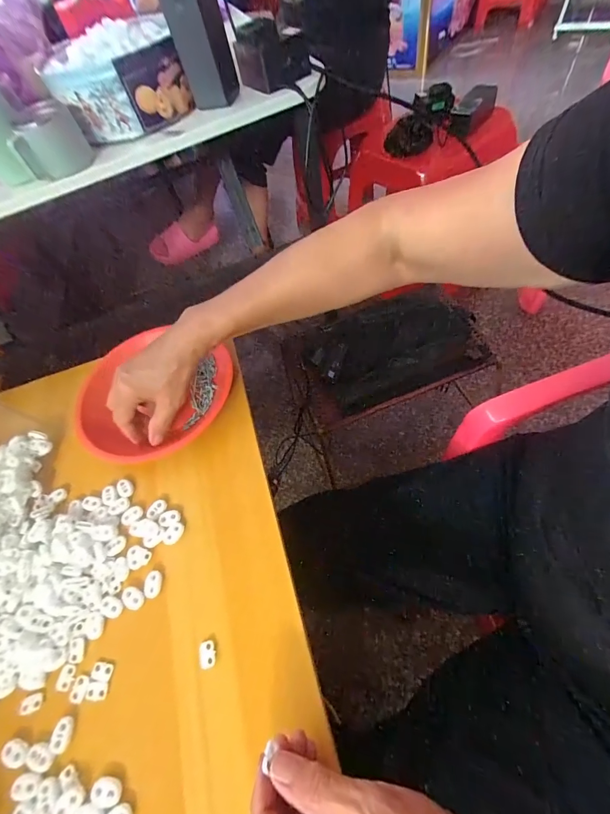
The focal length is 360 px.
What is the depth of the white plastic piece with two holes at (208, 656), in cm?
30.2
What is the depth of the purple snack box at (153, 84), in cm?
46.2
